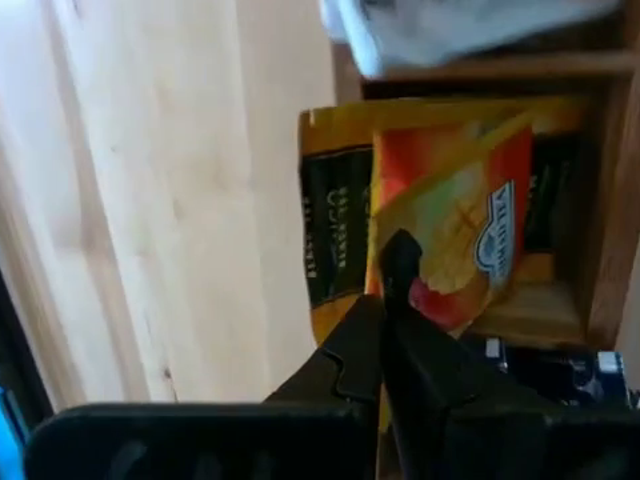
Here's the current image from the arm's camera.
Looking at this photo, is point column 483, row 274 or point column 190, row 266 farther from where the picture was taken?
point column 190, row 266
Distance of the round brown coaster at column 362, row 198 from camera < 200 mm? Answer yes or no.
I don't see a round brown coaster.
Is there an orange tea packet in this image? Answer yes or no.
yes
